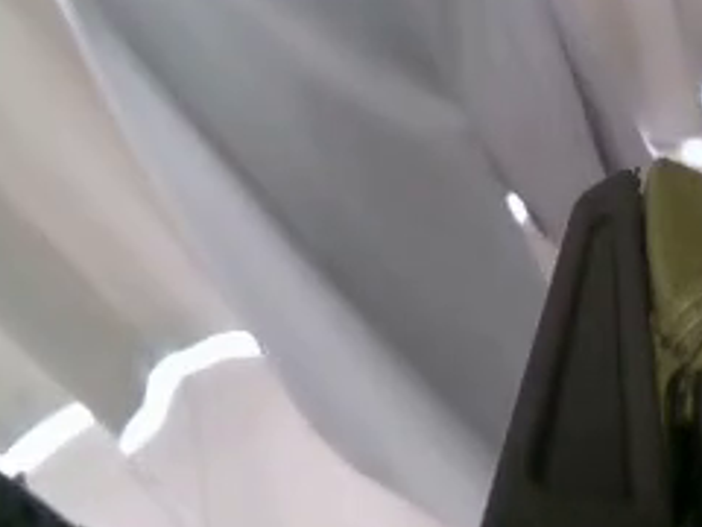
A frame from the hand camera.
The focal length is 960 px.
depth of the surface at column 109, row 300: 1.5 metres
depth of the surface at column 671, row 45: 1.3 metres
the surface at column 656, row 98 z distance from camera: 1.4 metres
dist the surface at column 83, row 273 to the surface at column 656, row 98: 0.9 metres
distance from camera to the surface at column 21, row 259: 1.4 metres
